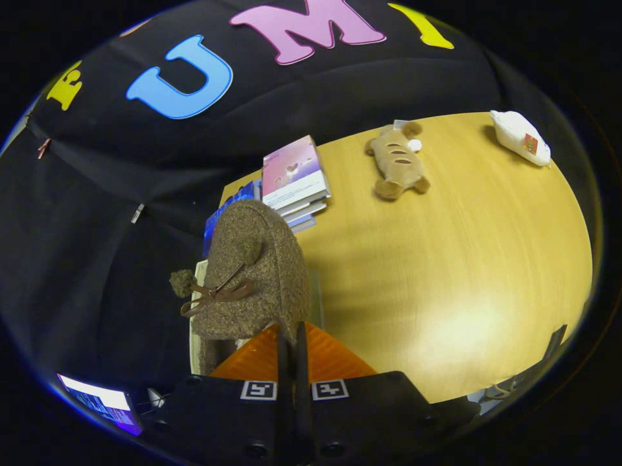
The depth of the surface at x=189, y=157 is 0.702 m.
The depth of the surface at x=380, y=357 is 0.307 m.
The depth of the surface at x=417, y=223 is 0.392 m.
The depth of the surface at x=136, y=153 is 0.603 m.
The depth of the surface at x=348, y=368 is 0.081 m.
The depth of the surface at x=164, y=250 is 0.854 m.
